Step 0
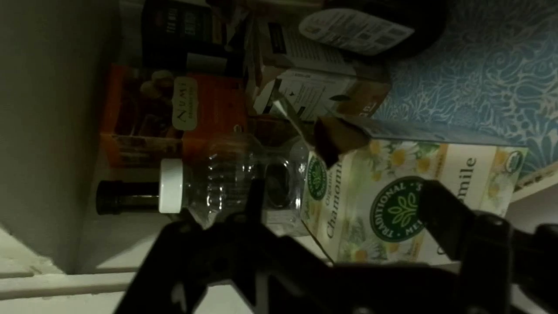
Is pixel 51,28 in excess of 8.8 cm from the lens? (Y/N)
Y
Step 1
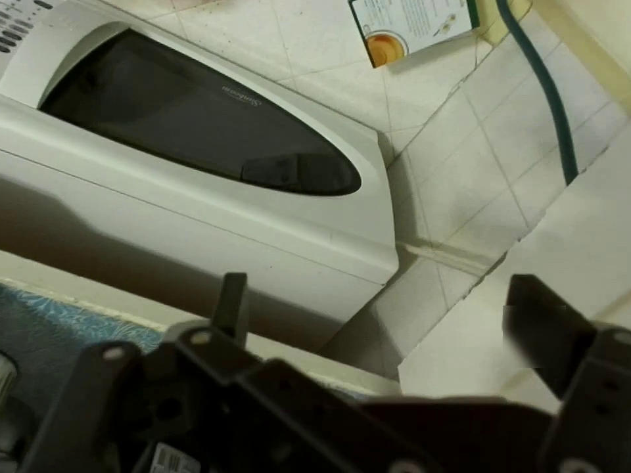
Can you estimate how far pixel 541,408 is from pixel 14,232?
43.2 cm
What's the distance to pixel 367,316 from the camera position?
59.7 cm
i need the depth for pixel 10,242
42.5 cm
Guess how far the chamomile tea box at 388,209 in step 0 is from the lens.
17.1 cm
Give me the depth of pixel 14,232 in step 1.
41.5 cm
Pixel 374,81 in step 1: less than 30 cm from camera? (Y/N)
N
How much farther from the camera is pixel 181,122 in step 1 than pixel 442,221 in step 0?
31.2 cm
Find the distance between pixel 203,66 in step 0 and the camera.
37.6 cm
